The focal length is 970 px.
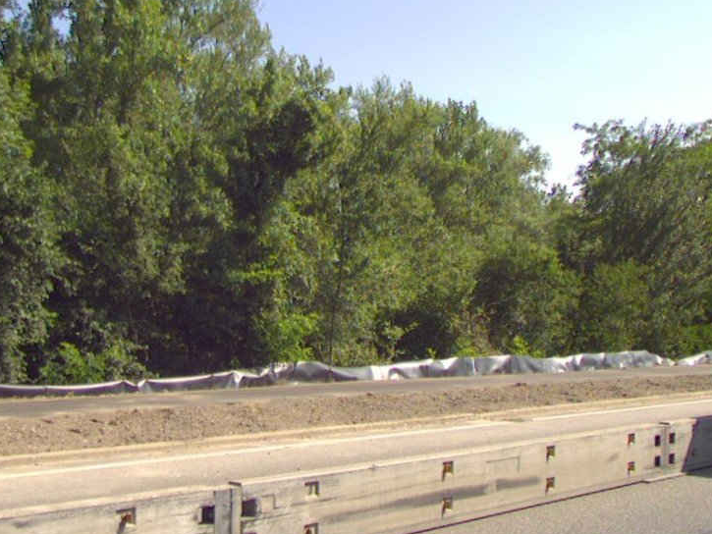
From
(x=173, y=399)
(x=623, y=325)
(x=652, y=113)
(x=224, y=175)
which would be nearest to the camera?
(x=173, y=399)

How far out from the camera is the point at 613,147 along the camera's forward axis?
42.9 meters

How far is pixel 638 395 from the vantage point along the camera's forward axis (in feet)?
67.2

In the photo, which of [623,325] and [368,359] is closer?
[368,359]

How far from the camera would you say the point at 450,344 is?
1134 inches

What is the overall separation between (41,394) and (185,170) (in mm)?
7180

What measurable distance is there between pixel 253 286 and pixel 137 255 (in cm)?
292

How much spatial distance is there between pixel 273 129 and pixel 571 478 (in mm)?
13524

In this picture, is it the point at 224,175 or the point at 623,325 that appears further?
the point at 623,325

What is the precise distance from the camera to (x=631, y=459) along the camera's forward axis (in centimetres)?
953

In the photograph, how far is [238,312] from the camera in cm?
2007

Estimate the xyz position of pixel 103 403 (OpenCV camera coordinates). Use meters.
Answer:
(-3.60, 1.87, 13.48)

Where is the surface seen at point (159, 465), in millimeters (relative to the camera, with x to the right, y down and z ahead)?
(-2020, 1965, 9788)

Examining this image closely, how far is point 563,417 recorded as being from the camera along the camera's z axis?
1627cm

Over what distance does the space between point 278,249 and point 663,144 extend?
22192 millimetres

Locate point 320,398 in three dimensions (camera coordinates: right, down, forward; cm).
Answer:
(-57, 196, 1514)

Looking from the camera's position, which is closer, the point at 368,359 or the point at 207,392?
the point at 207,392

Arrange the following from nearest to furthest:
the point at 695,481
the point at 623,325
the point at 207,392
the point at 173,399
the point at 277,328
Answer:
the point at 695,481 < the point at 173,399 < the point at 207,392 < the point at 277,328 < the point at 623,325

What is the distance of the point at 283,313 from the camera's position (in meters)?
20.6

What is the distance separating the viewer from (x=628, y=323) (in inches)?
1369

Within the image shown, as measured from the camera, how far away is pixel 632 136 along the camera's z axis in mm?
41698

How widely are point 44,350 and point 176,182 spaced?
452 centimetres

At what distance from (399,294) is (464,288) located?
3368 mm
